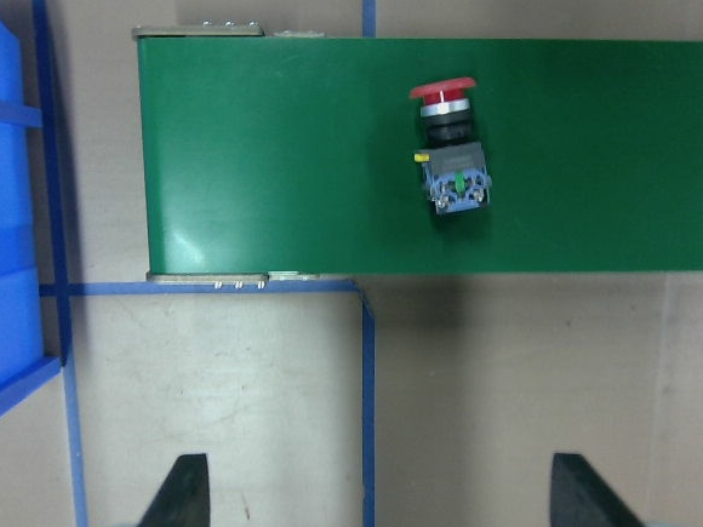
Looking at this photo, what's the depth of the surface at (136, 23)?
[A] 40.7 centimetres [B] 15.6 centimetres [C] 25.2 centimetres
A
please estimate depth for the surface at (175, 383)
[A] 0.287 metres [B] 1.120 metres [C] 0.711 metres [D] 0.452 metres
D
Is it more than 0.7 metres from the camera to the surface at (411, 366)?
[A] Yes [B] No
B
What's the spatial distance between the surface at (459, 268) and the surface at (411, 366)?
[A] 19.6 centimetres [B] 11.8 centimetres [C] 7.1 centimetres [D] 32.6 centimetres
B
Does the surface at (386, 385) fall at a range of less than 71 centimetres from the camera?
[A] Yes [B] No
A
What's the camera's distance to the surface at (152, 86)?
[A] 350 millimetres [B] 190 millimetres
A
